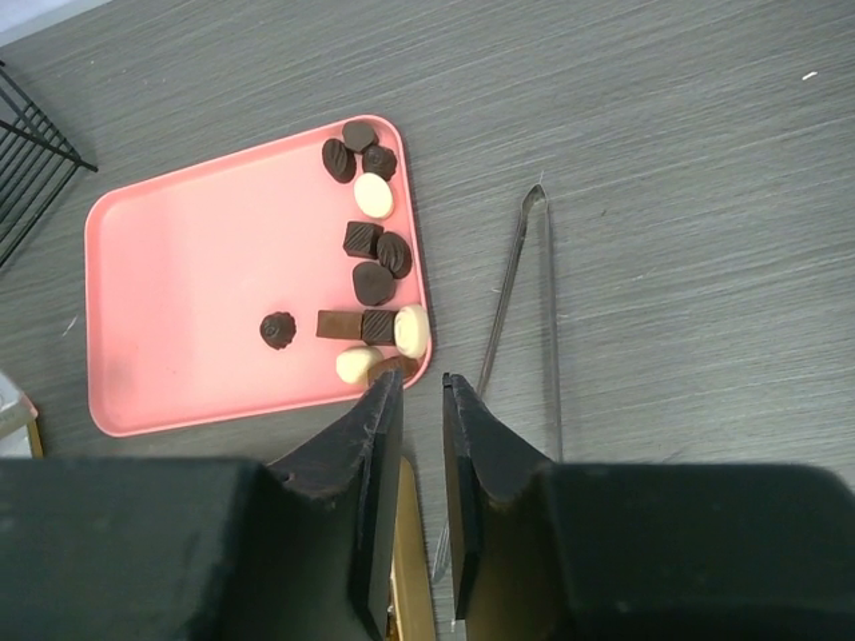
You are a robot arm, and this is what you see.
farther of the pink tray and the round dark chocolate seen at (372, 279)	the pink tray
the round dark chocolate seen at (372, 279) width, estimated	1.2 inches
